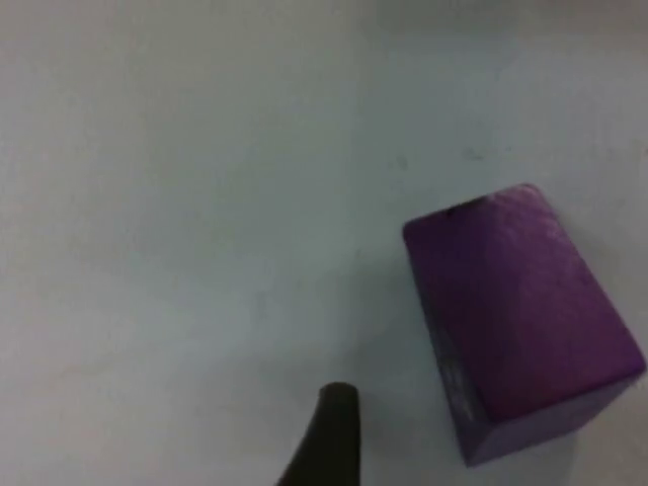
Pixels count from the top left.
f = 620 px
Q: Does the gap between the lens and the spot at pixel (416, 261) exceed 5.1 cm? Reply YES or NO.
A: YES
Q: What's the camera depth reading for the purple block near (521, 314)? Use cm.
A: 11.1 cm
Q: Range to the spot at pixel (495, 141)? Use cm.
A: 12.6 cm
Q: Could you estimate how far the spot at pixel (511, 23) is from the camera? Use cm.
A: 12.2 cm
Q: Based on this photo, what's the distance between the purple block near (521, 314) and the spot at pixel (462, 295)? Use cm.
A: 1.1 cm
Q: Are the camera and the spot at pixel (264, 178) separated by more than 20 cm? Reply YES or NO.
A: NO
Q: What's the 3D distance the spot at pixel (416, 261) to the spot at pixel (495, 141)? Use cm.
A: 3.1 cm
